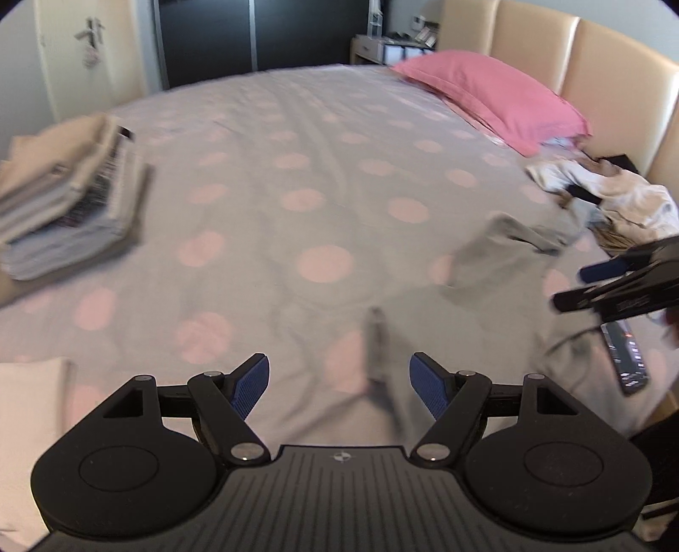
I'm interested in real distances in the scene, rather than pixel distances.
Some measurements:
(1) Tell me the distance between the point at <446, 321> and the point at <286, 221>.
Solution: 26.6 cm
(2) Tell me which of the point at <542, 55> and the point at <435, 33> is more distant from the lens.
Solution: The point at <435, 33>
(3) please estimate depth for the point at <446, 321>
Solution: 35.6 cm
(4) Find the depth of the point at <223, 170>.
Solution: 56.6 cm
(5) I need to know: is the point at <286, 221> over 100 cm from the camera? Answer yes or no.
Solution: No
